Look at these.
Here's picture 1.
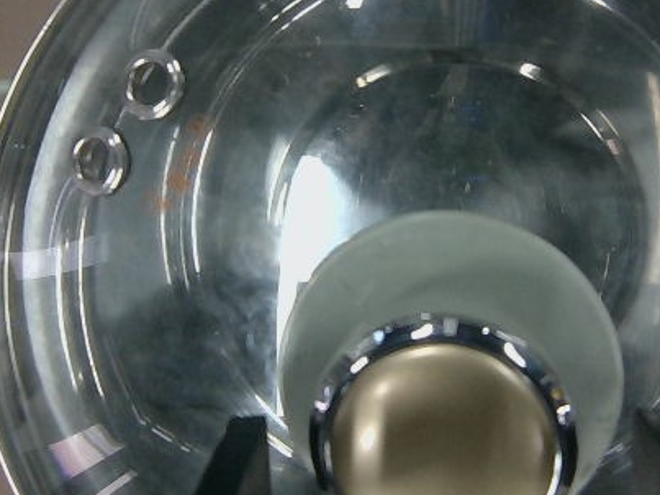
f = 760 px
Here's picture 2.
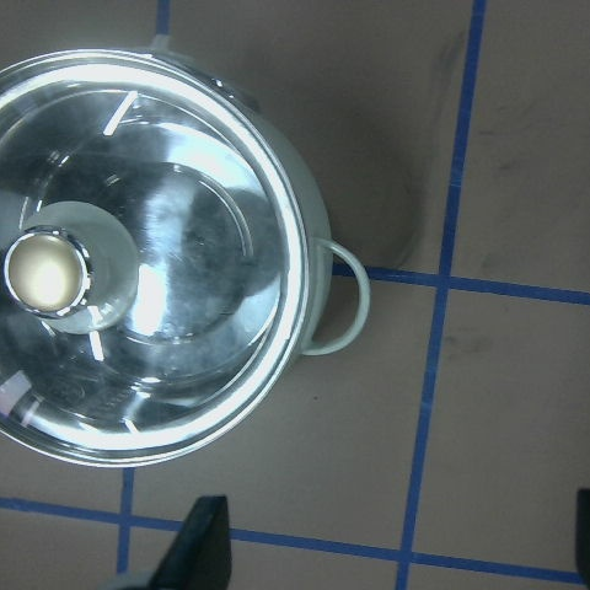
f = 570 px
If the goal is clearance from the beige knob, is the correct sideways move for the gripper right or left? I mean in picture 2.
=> Right
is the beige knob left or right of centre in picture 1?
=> Right
